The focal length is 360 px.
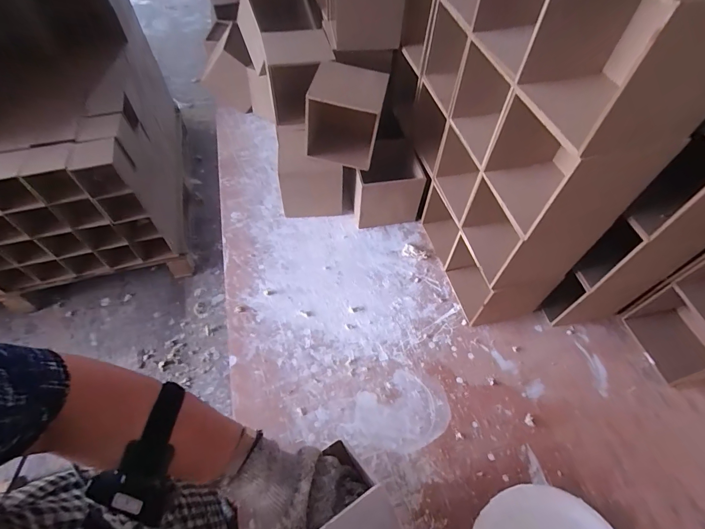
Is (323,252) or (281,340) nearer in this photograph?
(281,340)

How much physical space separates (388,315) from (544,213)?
0.944 feet

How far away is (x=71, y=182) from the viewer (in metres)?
1.007

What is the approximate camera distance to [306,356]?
0.535 metres

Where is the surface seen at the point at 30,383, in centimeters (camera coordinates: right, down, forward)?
(-22.8, 8.4, 25.6)

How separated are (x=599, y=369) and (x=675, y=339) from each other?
0.399ft

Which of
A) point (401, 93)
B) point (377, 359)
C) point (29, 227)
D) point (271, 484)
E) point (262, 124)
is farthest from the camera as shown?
point (29, 227)

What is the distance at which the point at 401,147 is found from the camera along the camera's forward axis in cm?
66.7

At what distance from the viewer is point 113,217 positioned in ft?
3.700

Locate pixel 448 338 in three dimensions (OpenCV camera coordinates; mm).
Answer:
(149, 114, 560)

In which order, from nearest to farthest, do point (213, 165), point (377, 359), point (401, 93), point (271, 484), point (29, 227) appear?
point (271, 484)
point (377, 359)
point (401, 93)
point (29, 227)
point (213, 165)

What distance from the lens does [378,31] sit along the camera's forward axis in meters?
0.585

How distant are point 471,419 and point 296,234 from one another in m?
0.414

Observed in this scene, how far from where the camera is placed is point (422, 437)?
1.568 ft

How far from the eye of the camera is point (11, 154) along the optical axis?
1.001m

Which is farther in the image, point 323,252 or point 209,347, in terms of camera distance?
point 209,347

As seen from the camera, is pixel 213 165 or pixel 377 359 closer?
pixel 377 359

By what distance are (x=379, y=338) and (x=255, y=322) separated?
0.196 metres

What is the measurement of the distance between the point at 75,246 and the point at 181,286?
1.210 feet

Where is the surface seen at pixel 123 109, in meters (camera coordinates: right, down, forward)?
(-0.740, -0.500, 1.170)

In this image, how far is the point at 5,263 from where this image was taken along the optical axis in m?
1.165

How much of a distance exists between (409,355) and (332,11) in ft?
1.950

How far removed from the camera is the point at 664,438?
0.488 meters
